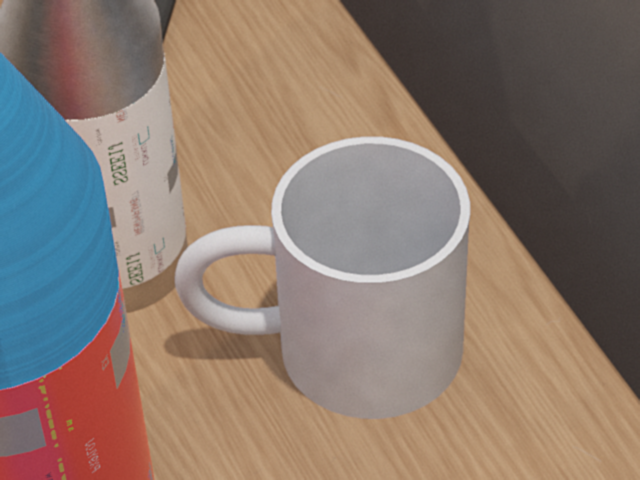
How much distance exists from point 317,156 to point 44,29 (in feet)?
0.357

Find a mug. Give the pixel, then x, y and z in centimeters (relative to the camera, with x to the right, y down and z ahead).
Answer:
(346, 317), at (0.9, 2.7, 63.7)

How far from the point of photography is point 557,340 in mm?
701

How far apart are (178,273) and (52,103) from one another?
7.7 centimetres

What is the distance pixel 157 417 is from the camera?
68.2cm

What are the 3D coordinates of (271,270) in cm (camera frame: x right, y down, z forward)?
(-1.9, 1.2, 72.8)

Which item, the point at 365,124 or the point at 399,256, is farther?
the point at 365,124

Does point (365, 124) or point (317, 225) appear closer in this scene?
point (317, 225)

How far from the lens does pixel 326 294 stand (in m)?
0.632

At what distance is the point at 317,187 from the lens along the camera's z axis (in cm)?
67.3

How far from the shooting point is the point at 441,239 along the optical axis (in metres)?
0.683

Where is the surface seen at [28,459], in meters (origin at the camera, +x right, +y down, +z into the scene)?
(-0.083, 0.063, 0.530)

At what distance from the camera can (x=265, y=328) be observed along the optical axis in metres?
0.683

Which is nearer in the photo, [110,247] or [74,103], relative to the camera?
[110,247]

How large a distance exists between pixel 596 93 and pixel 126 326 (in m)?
0.293

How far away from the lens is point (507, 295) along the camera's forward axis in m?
0.716

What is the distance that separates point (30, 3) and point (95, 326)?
5.88 inches

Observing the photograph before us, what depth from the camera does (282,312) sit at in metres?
0.670
